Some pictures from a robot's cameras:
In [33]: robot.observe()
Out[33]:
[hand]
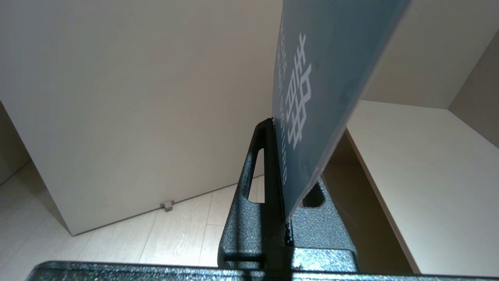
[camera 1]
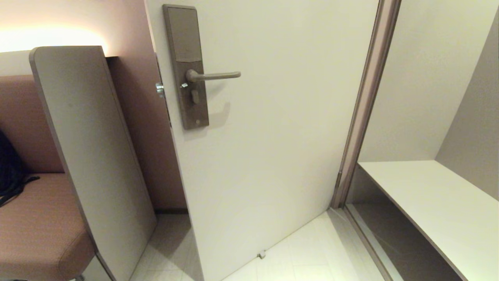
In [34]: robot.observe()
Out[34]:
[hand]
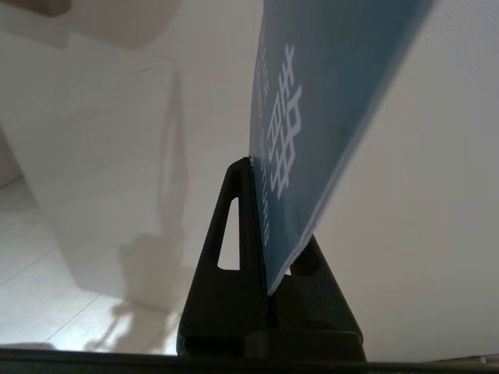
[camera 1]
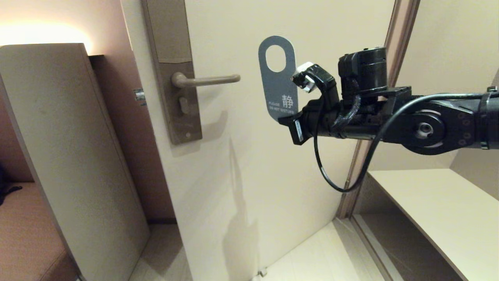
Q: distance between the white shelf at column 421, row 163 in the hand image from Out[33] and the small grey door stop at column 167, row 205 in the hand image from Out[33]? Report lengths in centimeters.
Roughly 83.9 centimeters.
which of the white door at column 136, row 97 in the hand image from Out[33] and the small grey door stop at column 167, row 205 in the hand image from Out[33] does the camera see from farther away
The small grey door stop is further away.
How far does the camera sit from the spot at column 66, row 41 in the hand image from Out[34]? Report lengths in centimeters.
Maybe 22.6 centimeters.
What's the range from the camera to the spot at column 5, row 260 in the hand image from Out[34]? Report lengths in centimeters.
I'd say 85.9 centimeters.
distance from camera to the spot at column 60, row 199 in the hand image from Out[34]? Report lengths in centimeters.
The depth is 43.6 centimeters.
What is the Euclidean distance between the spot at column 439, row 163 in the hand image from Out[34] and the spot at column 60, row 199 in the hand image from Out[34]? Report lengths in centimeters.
They're about 43.7 centimeters apart.
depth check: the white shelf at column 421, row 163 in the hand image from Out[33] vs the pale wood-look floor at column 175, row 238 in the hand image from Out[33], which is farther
The farther one is the pale wood-look floor.
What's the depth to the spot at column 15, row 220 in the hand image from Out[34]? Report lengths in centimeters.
91.8 centimeters.
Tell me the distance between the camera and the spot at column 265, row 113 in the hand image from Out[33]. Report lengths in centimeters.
Roughly 94.1 centimeters from the viewpoint.
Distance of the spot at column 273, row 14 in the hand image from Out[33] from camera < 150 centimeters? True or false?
True
